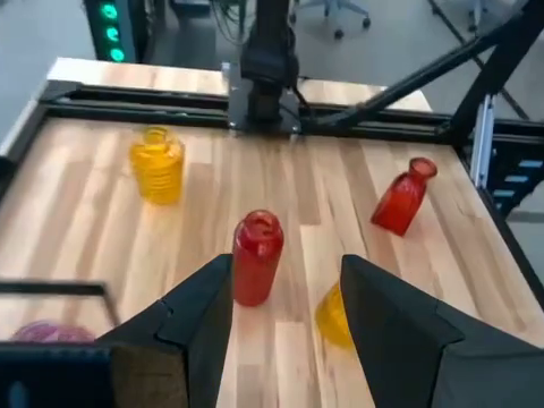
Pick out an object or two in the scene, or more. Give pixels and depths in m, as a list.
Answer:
- pink-red vase (257,257): 0.356 m

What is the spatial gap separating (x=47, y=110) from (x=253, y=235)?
0.463 meters

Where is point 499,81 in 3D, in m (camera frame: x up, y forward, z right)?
(0.200, 0.606, 0.369)

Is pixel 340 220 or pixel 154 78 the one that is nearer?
pixel 340 220

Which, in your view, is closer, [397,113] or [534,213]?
[397,113]

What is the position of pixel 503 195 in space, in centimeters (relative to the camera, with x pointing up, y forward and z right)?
(1.8, 80.5, 50.0)

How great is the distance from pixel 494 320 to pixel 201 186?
0.435 metres

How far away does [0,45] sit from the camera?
219.3 cm

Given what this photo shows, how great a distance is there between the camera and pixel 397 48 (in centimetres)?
295.4

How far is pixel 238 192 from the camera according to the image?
554mm

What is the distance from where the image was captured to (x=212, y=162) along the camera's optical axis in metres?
0.586

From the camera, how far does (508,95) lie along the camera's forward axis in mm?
2654

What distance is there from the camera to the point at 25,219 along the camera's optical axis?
46.8cm

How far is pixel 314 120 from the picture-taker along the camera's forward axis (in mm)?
660

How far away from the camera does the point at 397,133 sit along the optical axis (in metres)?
0.687

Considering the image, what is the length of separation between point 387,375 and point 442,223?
1.801ft

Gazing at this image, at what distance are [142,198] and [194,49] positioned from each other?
2120 millimetres

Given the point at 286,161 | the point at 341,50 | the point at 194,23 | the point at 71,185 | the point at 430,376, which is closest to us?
the point at 430,376
